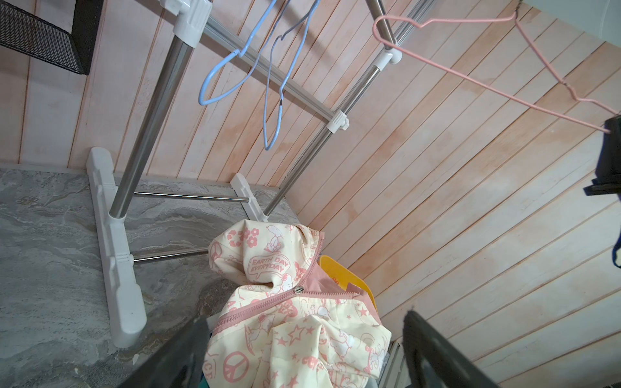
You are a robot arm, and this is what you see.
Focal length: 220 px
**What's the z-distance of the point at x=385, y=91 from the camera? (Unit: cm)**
about 80.3 centimeters

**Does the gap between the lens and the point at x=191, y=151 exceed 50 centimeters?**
yes

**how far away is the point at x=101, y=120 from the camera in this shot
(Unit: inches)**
about 17.3 inches

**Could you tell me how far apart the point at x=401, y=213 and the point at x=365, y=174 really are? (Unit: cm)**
about 19.0 centimeters

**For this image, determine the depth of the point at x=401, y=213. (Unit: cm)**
about 78.1 centimeters

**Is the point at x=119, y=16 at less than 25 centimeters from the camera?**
no

